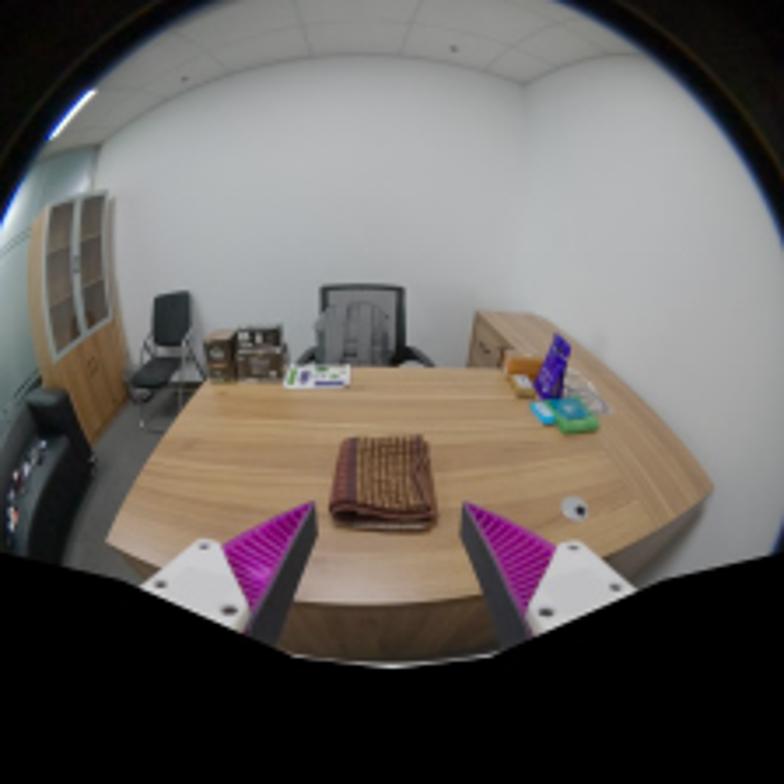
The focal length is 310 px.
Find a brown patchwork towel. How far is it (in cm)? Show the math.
Position in the image: (379, 484)
Edge pixels: (334, 481), (432, 481)
Size in pixels = 432 - 334 = 98 px
Physical size ≈ 17.0 cm
Depth = focal length * physical size / size in pixels = 310 * 17.0 / 98 = 53.8 cm
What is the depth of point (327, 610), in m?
0.366
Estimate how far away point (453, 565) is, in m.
0.416
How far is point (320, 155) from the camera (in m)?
1.365
